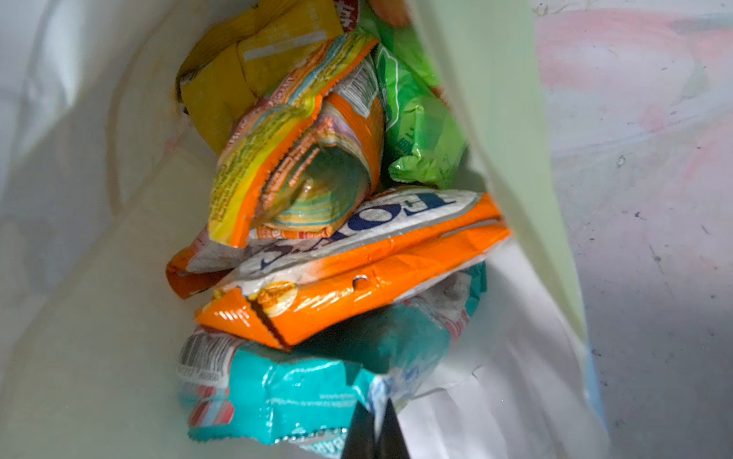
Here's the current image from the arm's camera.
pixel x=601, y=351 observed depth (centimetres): 16.3
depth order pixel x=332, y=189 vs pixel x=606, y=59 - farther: pixel x=606, y=59
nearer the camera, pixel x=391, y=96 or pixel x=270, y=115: pixel x=270, y=115
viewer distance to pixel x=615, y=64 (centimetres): 22.4
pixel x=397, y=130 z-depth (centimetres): 13.6
